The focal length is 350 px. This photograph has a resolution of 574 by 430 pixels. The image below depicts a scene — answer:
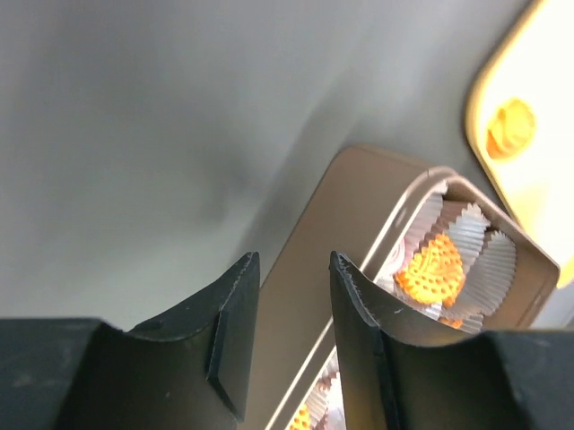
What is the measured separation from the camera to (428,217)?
0.185 metres

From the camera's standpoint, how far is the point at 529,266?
9.05 inches

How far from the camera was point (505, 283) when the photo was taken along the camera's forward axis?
234 mm

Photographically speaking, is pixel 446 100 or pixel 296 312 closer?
pixel 296 312

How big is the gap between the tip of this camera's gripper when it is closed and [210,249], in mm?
42

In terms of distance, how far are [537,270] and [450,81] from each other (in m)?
0.136

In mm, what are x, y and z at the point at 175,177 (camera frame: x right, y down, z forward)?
(-48, -16, 144)

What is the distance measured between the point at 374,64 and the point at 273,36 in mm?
55

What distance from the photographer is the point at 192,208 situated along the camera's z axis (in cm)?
15.3

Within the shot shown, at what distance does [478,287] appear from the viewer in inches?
9.28

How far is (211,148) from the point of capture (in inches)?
5.78

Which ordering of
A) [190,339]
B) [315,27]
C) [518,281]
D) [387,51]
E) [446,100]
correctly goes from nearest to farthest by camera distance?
1. [190,339]
2. [315,27]
3. [387,51]
4. [446,100]
5. [518,281]

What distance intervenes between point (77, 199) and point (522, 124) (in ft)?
0.843

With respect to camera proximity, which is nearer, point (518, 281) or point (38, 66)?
point (38, 66)

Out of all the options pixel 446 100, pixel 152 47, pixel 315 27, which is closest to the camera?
pixel 152 47

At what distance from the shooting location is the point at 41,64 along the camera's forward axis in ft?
0.363

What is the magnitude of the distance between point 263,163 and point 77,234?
8.1 cm

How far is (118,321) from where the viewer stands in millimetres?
156

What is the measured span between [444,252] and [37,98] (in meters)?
0.201

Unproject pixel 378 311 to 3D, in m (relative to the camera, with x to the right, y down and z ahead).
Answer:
(0.021, 0.023, 0.084)

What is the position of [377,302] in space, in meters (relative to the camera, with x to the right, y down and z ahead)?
(0.022, 0.022, 0.090)

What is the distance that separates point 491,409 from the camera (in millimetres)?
31

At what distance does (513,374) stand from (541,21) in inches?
10.52

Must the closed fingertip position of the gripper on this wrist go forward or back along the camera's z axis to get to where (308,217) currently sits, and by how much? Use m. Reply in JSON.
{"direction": "forward", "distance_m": 0.030}

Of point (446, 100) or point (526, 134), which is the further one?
point (526, 134)

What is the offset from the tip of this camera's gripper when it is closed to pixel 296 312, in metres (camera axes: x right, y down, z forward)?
(0.001, 0.026, 0.015)

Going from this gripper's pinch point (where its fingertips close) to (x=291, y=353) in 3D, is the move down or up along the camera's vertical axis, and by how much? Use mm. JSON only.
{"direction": "down", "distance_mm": 43}
